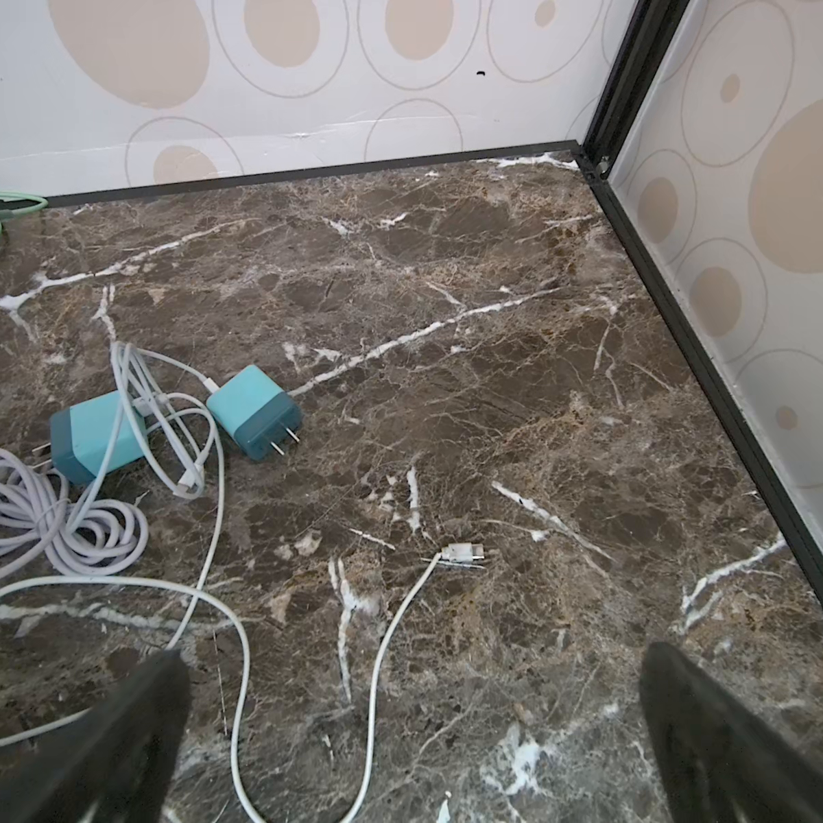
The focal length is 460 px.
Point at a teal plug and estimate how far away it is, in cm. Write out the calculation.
Pixel: (253, 407)
Opposite edges: (228, 381), (282, 441)
Span in the image = √((282 − 228)² + (441 − 381)²) = 81 px
Physical span ≈ 5.1 cm
Distance = focal length × physical span ÷ span in the image = 460 × 5.1 ÷ 81 = 29.0 cm
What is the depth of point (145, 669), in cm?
8.3
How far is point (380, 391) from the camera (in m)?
0.333
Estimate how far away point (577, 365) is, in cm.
35.2
